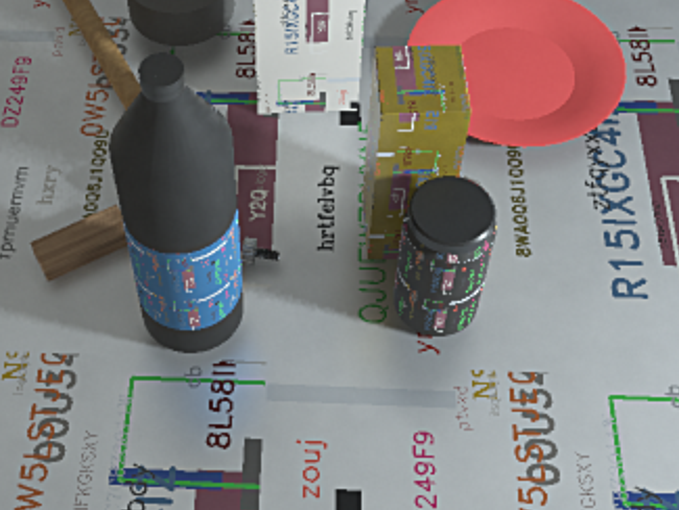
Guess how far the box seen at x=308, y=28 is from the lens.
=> Approx. 41.2 in
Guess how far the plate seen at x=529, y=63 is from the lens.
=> Approx. 46.6 in
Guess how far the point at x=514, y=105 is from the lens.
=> Approx. 45.4 in
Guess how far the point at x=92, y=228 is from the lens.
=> Approx. 41.1 in
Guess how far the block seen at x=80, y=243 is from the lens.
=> Approx. 40.7 in
